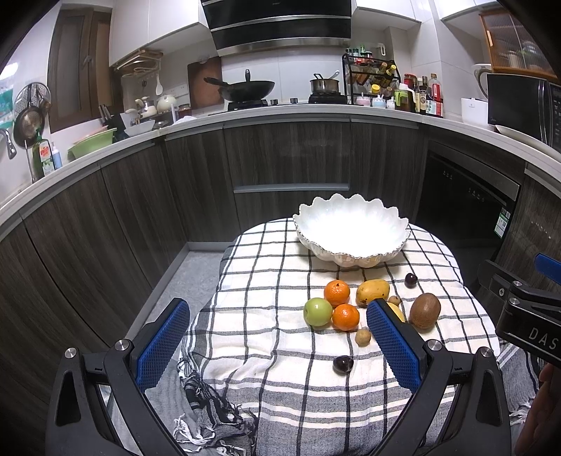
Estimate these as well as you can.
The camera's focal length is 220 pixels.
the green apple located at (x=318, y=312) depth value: 31.9cm.
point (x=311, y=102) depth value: 97.8cm.
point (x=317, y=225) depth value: 57.7cm.
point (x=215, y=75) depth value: 117.8cm.
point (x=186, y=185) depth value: 110.1cm.
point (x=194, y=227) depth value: 126.1cm.
